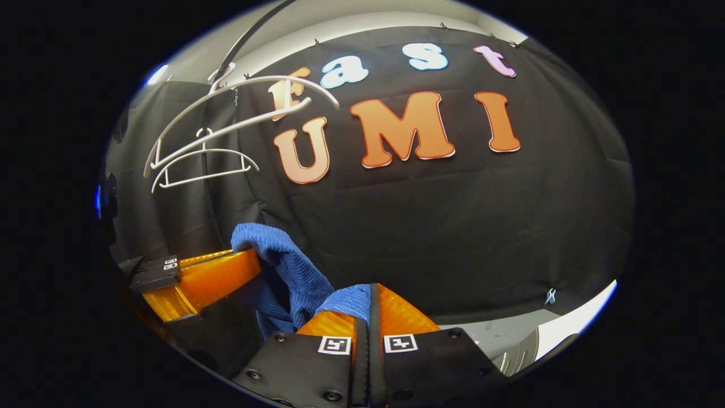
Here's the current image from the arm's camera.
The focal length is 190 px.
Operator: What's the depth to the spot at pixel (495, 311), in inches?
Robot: The z-distance from the camera to the spot at pixel (495, 311) is 26.2 in.
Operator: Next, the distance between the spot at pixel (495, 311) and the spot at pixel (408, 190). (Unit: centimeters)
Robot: The estimated distance from the spot at pixel (408, 190) to the spot at pixel (495, 311) is 96.6 cm.
